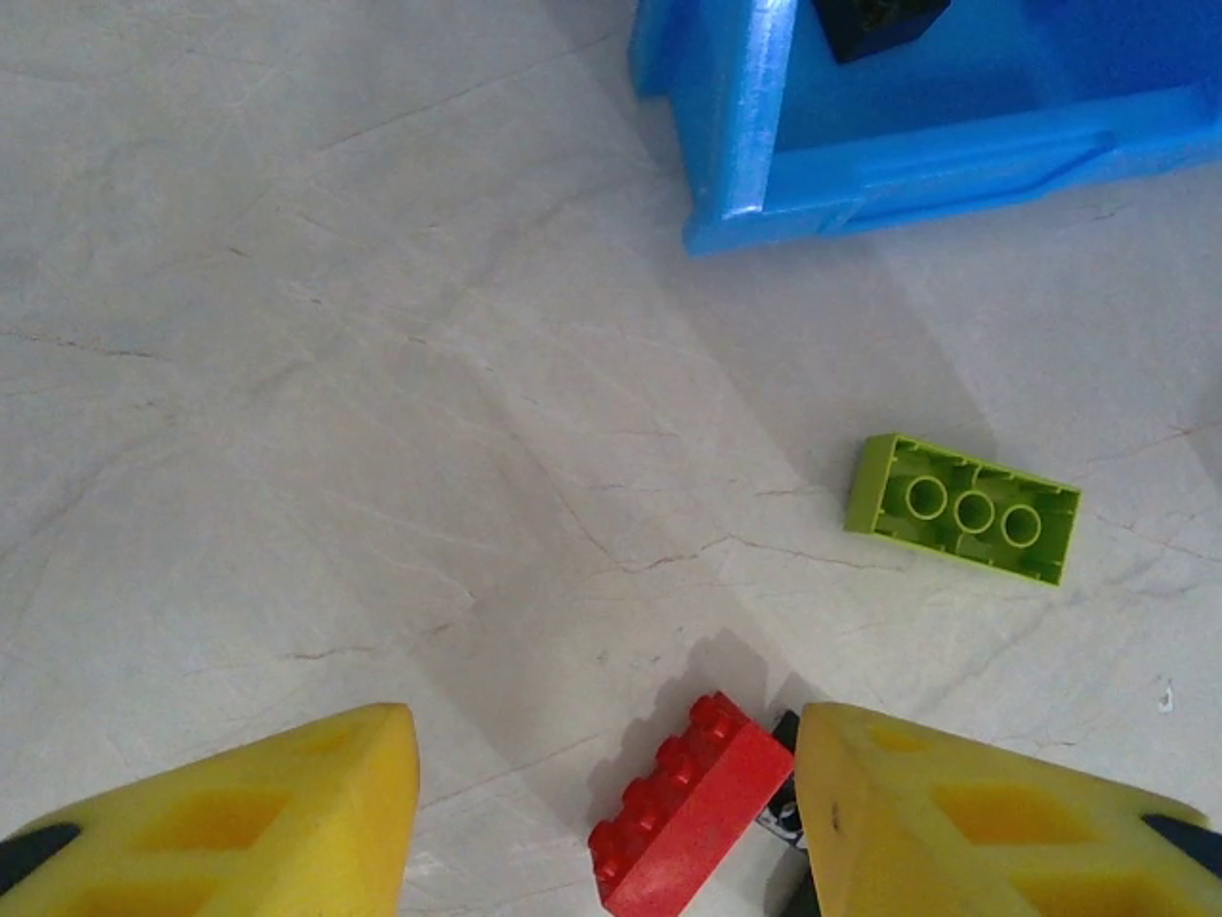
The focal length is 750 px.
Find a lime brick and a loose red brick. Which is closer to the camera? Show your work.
Lime brick: at (965, 507), depth ≈ 23.5 cm
Loose red brick: at (688, 803), depth ≈ 20.2 cm
Depths: 20.2 < 23.5
Closer: loose red brick
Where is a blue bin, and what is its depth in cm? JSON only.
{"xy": [764, 134], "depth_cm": 16.7}
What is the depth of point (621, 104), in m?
0.24
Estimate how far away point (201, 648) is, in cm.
21.8
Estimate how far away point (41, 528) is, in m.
0.21
